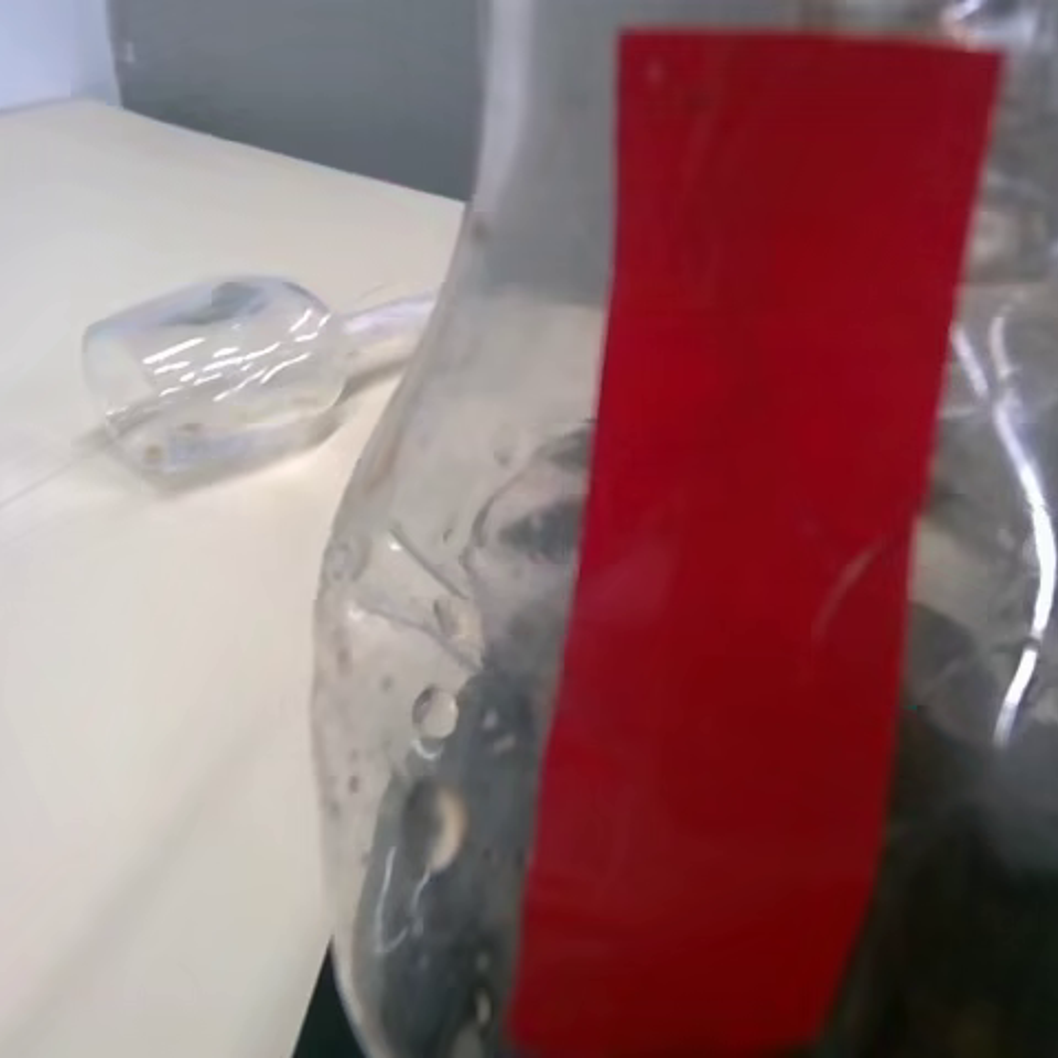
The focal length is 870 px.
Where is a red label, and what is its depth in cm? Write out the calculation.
Position in the image: (799, 170)
Opposite edges: (585, 534), (905, 570)
Span in pixels = sqrt((905 - 585)**2 + (570 - 534)**2) = 322 px
Actual span ~ 2.1 cm
Depth = focal length * actual span / span in pixels = 870 * 2.1 / 322 = 5.7 cm
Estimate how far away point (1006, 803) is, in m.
0.07
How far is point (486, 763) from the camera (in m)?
0.07
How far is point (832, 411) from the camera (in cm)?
5.5
